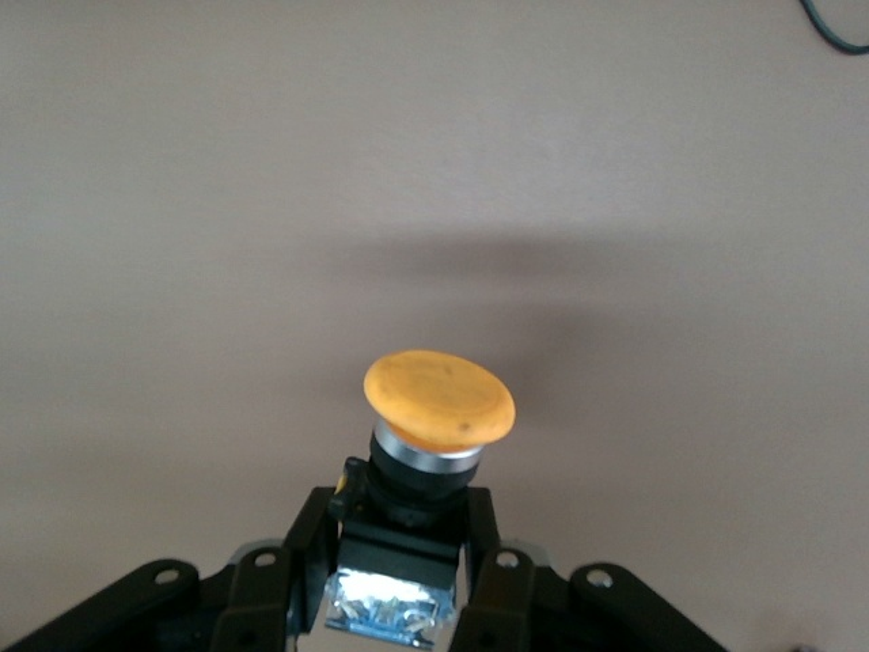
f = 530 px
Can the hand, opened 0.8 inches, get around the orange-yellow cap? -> No
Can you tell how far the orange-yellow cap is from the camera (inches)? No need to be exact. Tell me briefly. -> Somewhere near 5 inches.
